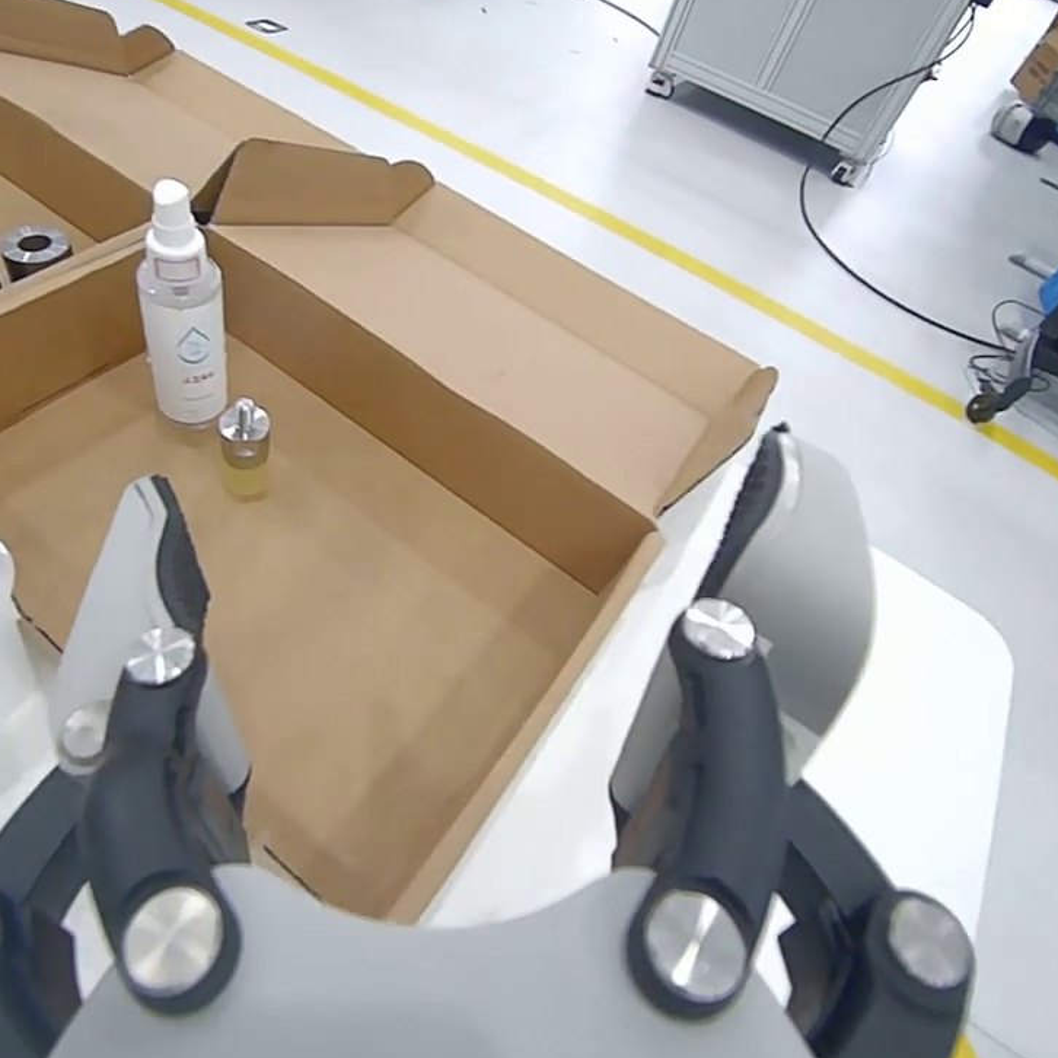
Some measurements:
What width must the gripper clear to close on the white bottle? 38 mm
